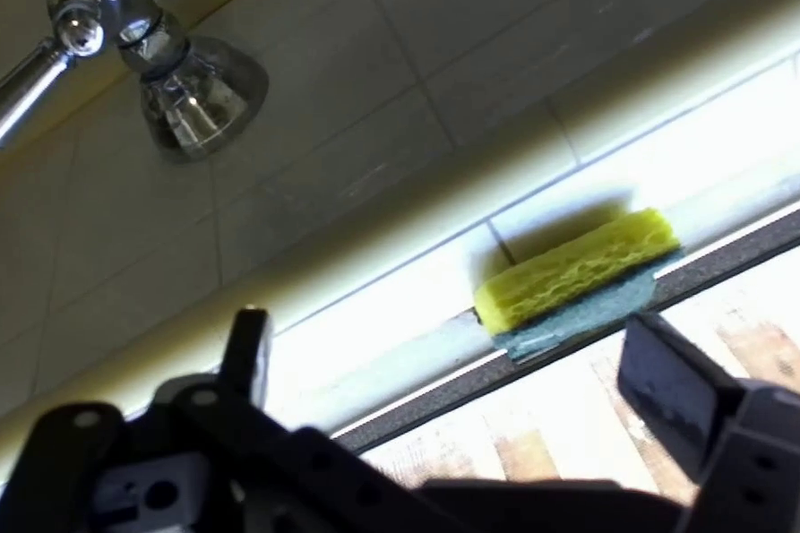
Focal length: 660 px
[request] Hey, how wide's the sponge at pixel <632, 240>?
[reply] 2.0 cm
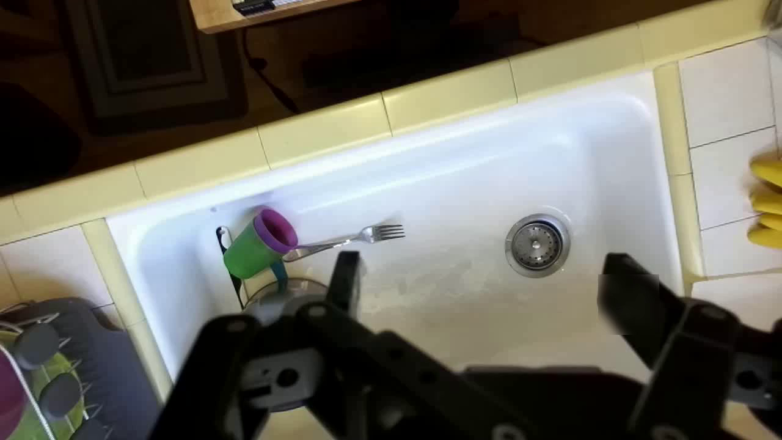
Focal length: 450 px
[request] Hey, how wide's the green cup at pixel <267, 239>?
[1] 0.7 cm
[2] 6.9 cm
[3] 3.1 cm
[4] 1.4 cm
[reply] 2
